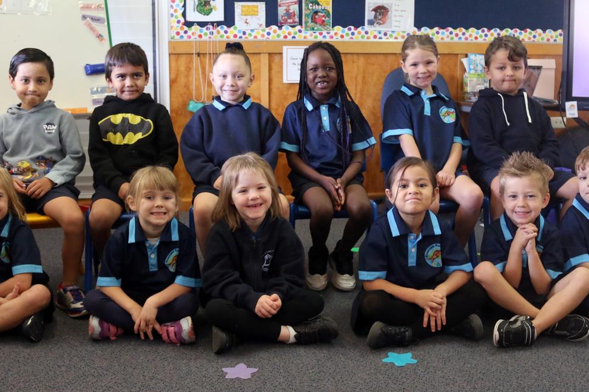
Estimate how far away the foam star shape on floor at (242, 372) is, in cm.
175.0
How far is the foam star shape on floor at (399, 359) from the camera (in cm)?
183.1
